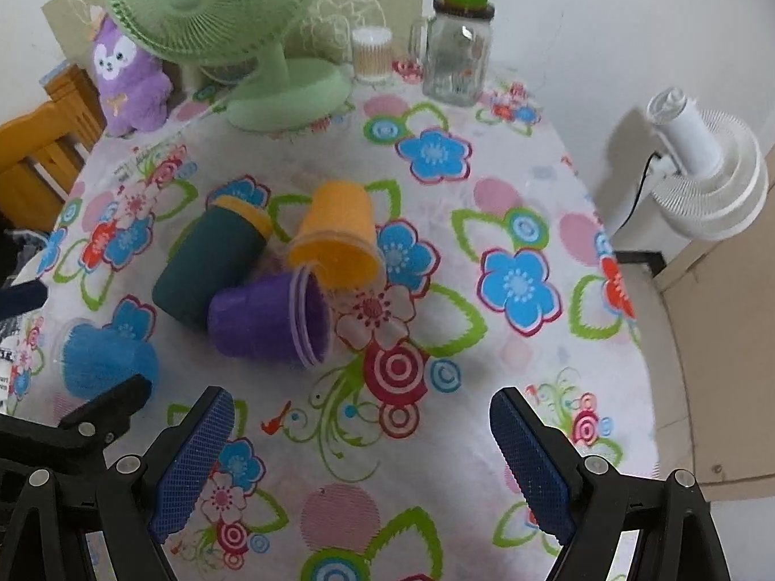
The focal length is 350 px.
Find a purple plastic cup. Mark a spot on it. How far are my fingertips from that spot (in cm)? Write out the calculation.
Where the fingertips would meet: at (364, 392), depth ≈ 12.9 cm
Purple plastic cup: at (276, 318), depth ≈ 21.5 cm
Forward = object depth - fingertip depth = 21.5 - 12.9 = 8.6 cm
Right of the fingertips ≈ -5.4 cm
Down from the fingertips ≈ -2.2 cm
Total distance = sqrt(forward^2 + right^2 + down^2) = sqrt(8.6^2 + (-5.4)^2 + (-2.2)^2) = 10.4 cm
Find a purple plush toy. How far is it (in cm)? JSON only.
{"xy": [133, 86], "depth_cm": 35.9}
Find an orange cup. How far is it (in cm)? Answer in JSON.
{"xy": [336, 238], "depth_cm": 23.2}
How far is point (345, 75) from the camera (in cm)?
43.1
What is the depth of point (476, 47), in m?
0.318
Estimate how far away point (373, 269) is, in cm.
27.2
